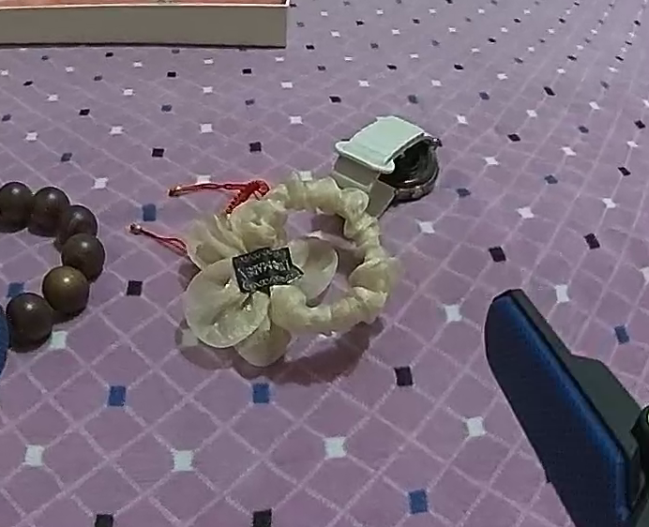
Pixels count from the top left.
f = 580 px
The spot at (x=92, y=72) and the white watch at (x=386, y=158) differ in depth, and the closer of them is the white watch at (x=386, y=158).
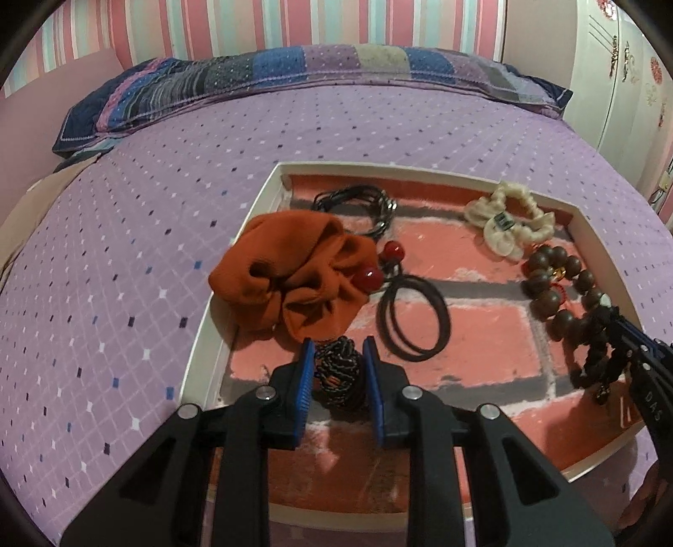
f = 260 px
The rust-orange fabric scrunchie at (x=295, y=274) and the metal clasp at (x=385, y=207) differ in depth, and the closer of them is the rust-orange fabric scrunchie.
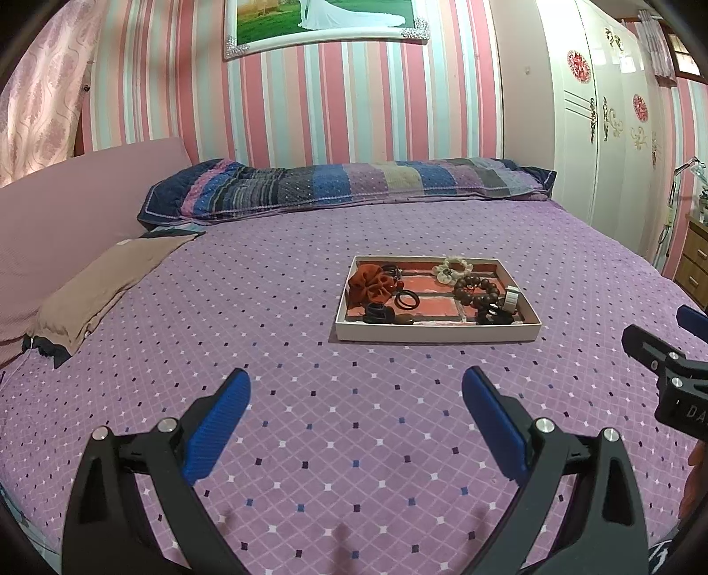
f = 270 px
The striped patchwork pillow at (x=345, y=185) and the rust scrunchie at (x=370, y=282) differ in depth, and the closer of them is the rust scrunchie.
